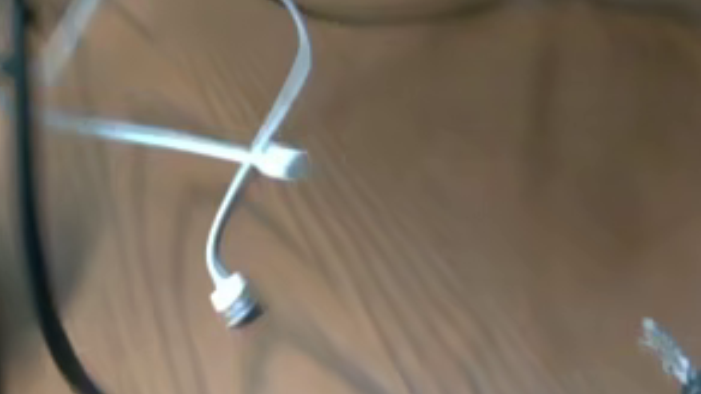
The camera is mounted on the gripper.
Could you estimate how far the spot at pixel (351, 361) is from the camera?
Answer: 339 millimeters
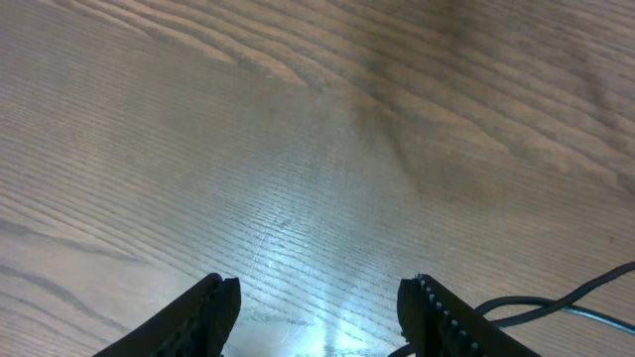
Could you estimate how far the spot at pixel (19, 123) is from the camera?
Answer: 273 millimeters
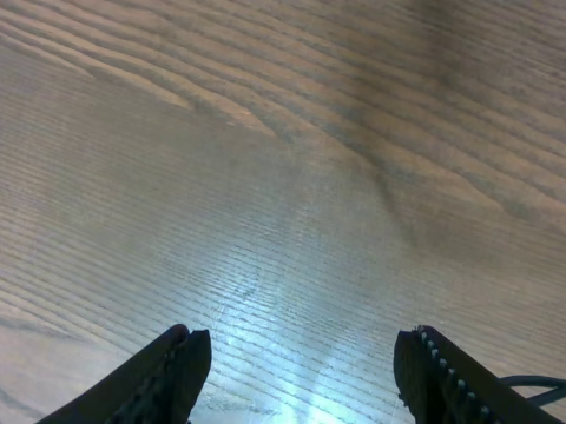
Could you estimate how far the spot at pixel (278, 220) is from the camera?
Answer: 262 millimeters
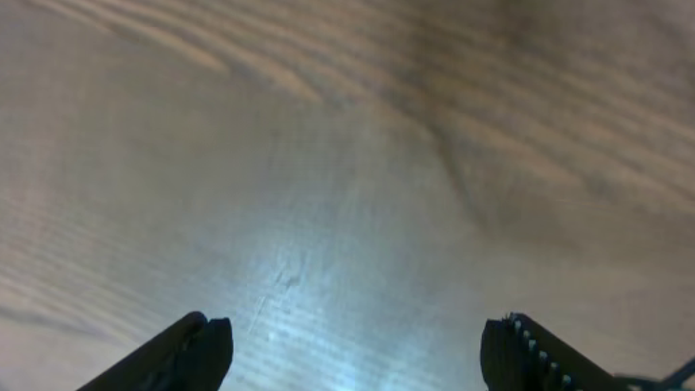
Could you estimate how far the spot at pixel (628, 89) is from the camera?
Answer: 245 millimeters
